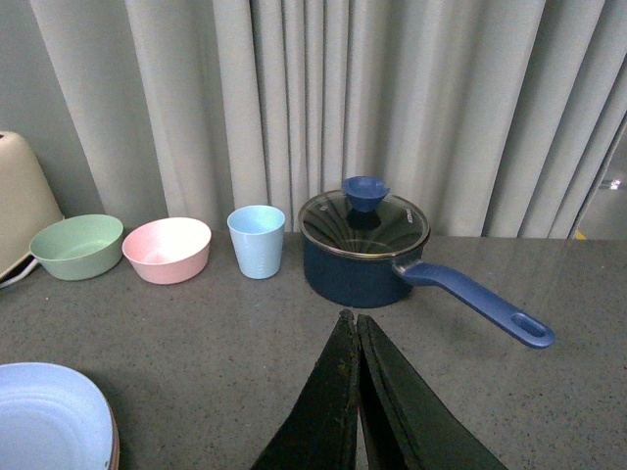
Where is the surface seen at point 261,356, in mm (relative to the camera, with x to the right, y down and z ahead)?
(-58, 128, 426)

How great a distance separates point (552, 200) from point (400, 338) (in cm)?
35.5

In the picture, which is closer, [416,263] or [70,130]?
[416,263]

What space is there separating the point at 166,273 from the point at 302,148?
0.833ft

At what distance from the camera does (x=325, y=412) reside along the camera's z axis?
0.066 meters

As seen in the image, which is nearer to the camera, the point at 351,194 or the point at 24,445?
the point at 24,445

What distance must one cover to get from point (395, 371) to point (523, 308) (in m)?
0.501

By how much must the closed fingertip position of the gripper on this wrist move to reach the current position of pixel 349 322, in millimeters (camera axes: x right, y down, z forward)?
(1, -3, -7)

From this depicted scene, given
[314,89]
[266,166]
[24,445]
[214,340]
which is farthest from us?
[266,166]

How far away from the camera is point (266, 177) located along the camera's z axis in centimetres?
60.7

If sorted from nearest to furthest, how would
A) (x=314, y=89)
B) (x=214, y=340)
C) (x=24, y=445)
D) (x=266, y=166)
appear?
(x=24, y=445)
(x=214, y=340)
(x=314, y=89)
(x=266, y=166)

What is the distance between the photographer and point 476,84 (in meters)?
0.540

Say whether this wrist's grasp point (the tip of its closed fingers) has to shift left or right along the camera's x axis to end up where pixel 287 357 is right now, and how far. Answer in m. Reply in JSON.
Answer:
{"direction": "left", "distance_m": 0.037}

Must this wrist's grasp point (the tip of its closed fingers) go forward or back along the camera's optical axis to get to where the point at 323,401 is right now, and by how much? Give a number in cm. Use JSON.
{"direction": "back", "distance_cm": 3.2}

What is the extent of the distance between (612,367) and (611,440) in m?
0.099

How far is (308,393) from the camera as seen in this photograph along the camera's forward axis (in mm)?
70

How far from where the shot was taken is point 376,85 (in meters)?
0.544

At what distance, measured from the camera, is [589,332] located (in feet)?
1.532

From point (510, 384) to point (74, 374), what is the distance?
423 mm

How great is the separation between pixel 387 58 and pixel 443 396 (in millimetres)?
431

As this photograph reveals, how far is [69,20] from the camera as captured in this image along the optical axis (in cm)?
47.6

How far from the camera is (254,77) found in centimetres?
50.8

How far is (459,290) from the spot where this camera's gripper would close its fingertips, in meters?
0.306

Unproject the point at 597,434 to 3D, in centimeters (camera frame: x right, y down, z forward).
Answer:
(26.0, 17.9, 35.6)

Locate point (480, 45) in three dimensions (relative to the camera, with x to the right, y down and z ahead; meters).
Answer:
(0.223, -0.261, 0.519)

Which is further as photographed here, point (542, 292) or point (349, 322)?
point (542, 292)

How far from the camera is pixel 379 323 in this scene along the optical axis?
18.64 inches
